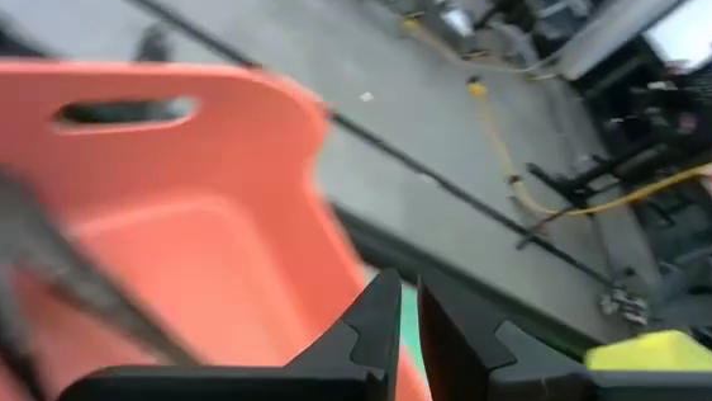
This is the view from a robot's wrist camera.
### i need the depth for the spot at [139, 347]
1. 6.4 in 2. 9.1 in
1

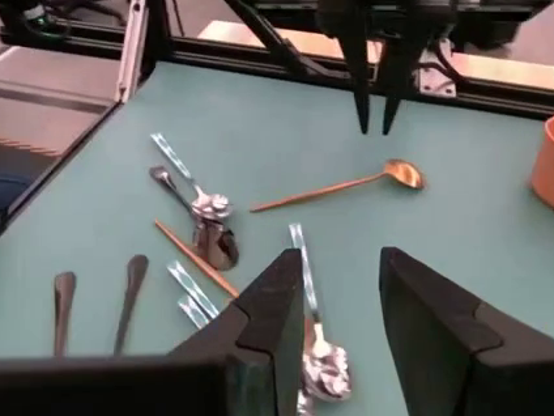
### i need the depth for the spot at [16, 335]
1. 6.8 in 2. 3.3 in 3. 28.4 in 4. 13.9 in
4

